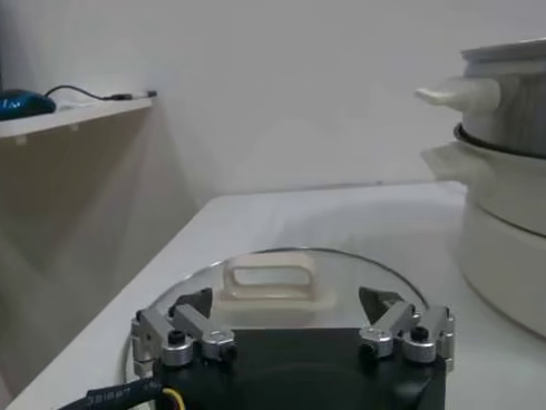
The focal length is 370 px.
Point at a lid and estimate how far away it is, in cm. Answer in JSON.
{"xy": [292, 286], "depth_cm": 33.0}
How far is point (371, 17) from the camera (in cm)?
59.3
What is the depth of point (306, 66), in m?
0.64
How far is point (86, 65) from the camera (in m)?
0.72
